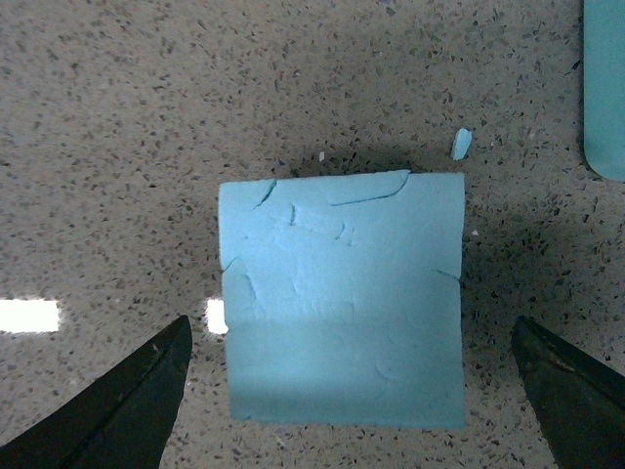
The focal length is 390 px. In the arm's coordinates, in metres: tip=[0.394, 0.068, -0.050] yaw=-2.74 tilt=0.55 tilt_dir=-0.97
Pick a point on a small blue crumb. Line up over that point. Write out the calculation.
Small blue crumb: pixel (462, 144)
Going straight down, the gripper lands at: (343, 326)
Error right in the image ≈ 0.038 m
Error up in the image ≈ 0.057 m
Image right, in the arm's axes = (cos(yaw), sin(yaw)) = (cos(-2.74), sin(-2.74)) = (-0.920, -0.391)
Image up, in the arm's axes = (-sin(yaw), cos(yaw)) = (0.391, -0.920)
Move = error right × image right + error up × image up = 0.038 × (-0.920, -0.391) + 0.057 × (0.391, -0.920) = (-0.013, -0.067) m
Target = tip + move = (0.394, 0.068) + (-0.013, -0.067) = (0.381, 0.001) m
Distance to move = √((-0.013)² + (-0.067)²) = 0.068 m
Lined up before moving (within 0.02 m)? 0.068 ≥ 0.02, so no
